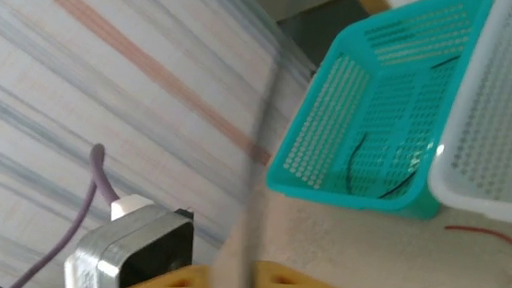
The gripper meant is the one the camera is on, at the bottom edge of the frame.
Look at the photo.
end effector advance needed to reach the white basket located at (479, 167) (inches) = 10.9
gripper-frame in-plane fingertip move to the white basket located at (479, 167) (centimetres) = right 26.8, down 12.2
